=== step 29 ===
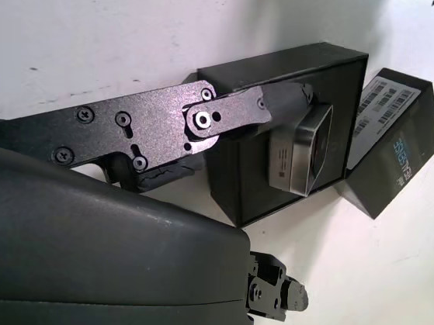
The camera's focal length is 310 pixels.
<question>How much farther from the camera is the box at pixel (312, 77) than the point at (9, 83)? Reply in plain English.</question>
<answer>Compared with the point at (9, 83), the box at pixel (312, 77) is farther from the lens by 2.8cm.</answer>
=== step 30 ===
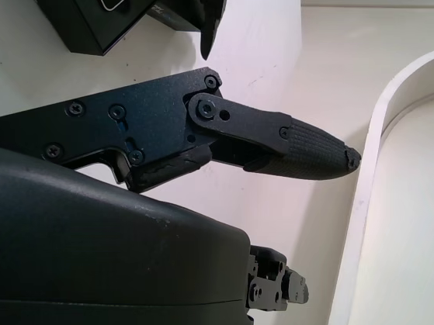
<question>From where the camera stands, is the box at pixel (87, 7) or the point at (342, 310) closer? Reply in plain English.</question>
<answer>Looking at the box at pixel (87, 7) and the point at (342, 310), the camera sits closer to the box at pixel (87, 7).</answer>
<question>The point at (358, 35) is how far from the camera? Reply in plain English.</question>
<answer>The camera depth at the point at (358, 35) is 93.1cm.</answer>
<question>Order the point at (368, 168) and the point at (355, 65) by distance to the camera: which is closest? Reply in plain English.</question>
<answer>Weighing the point at (368, 168) against the point at (355, 65) for camera distance, the nearer is the point at (368, 168).</answer>
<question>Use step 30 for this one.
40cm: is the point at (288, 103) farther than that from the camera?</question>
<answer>yes</answer>
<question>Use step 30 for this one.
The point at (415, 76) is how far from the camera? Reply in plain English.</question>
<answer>The depth of the point at (415, 76) is 62.6cm.</answer>
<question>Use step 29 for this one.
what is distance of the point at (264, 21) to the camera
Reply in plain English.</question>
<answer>The estimated depth of the point at (264, 21) from the camera is 16.7cm.</answer>
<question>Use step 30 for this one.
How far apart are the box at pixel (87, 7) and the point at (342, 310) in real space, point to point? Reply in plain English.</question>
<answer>Taking depth into account, the box at pixel (87, 7) and the point at (342, 310) are 41.8cm apart.</answer>
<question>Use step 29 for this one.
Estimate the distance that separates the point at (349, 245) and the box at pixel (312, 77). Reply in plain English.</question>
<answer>The segment joining the point at (349, 245) and the box at pixel (312, 77) has a length of 28.4cm.</answer>
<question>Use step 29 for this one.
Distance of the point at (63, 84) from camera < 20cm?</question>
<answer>yes</answer>
